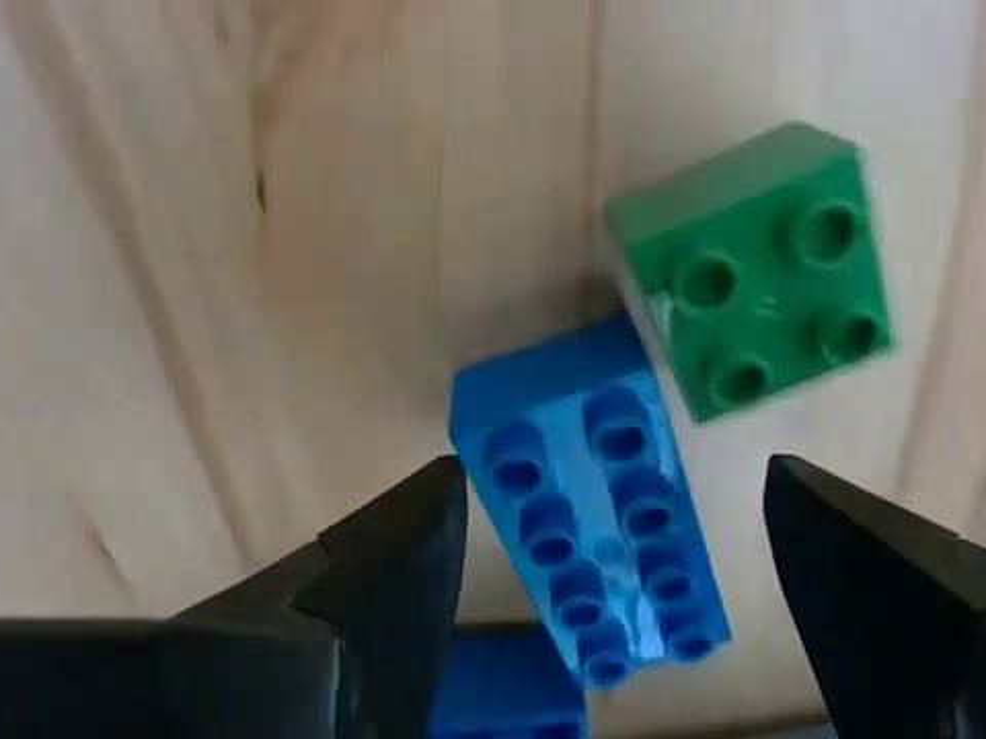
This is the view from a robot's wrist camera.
Euclidean distance the green block located at 759,267 to the blue block located at 592,522 = 0.05 m
the green block located at 759,267 measured width = 0.03 m
closest between the blue block located at 592,522 and the green block located at 759,267 = the green block
